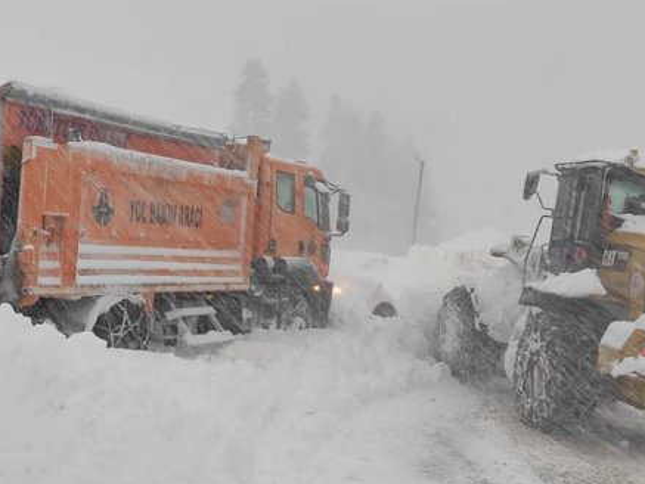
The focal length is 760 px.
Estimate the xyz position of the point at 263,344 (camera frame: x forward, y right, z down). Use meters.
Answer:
(10.40, -0.83, 1.40)

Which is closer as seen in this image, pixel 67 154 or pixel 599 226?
pixel 67 154

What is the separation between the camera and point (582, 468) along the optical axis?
282 inches

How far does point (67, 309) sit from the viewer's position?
834 cm

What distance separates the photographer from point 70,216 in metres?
7.93

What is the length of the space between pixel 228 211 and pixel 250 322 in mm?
1816

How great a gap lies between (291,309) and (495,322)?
319 centimetres

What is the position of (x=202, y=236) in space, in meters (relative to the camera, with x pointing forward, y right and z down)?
(10.24, -1.64, -0.07)

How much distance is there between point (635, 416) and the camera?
399 inches

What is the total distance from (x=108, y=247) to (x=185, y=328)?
1.79 meters

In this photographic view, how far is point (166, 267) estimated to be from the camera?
9556mm

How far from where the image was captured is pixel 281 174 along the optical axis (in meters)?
12.1

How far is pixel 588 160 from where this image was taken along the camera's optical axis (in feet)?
31.0

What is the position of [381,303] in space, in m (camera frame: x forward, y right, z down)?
(15.64, 1.13, 1.22)

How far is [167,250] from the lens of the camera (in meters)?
9.56

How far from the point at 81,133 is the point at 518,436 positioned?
19.3ft

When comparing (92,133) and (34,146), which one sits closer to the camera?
(34,146)

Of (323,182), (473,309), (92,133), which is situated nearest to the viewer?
(92,133)

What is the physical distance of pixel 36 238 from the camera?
24.9 feet

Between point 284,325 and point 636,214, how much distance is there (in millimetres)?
5235

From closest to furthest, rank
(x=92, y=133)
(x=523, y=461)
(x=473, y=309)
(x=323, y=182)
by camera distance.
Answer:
(x=523, y=461), (x=92, y=133), (x=473, y=309), (x=323, y=182)

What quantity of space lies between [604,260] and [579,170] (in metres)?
1.17
